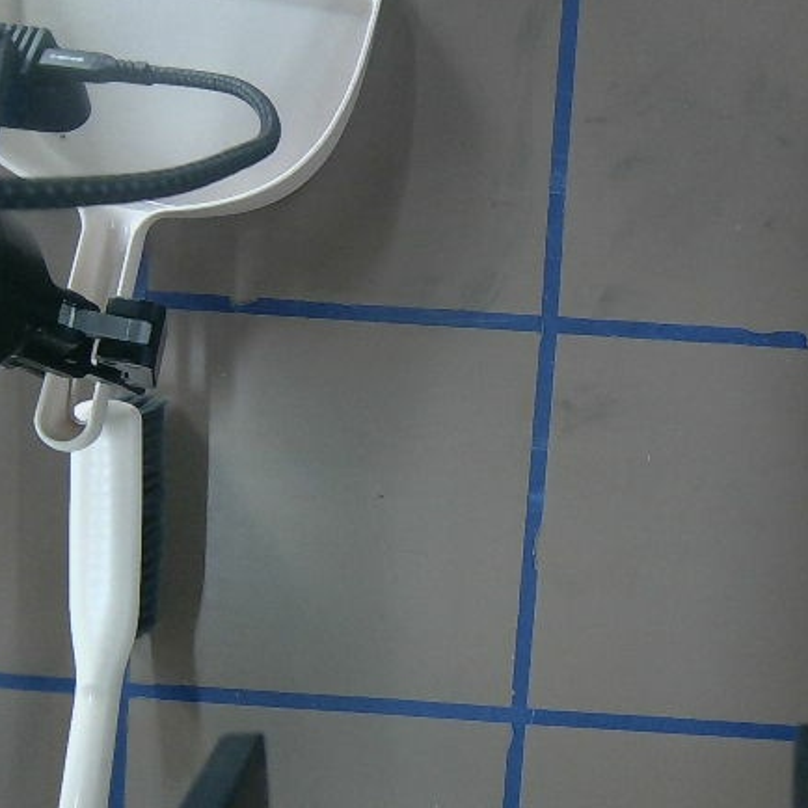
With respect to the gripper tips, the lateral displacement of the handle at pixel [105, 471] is 0.206 m to the left.
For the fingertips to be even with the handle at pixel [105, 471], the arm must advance 0.307 m.
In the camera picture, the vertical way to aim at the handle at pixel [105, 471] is up.
